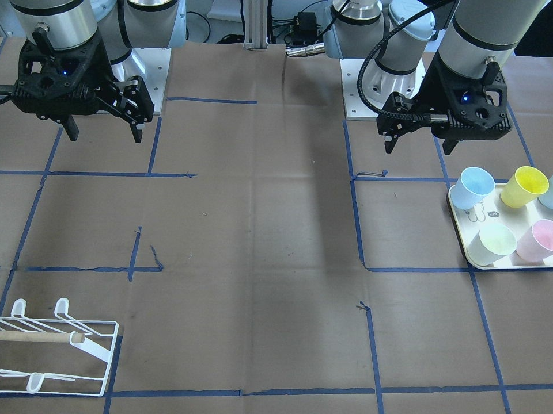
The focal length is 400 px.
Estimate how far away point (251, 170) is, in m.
0.980
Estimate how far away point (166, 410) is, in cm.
71.6
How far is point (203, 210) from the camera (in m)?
0.915
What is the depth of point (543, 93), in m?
1.162
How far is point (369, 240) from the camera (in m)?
0.903
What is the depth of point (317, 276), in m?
0.855
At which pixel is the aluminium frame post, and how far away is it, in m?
(256, 11), 1.087 m
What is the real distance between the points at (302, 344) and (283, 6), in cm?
215.1
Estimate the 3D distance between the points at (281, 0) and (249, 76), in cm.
151.2
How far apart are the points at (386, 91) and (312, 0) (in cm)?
162.7
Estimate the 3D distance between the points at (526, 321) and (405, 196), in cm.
36.3
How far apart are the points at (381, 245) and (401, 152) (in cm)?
27.8
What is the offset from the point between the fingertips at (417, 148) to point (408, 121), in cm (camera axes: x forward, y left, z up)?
-6.3, 3.4, 2.9
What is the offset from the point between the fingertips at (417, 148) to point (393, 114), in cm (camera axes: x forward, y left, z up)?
-8.4, 6.0, 3.3
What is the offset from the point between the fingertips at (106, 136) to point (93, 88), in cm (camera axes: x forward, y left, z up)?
-11.3, -3.3, 3.7
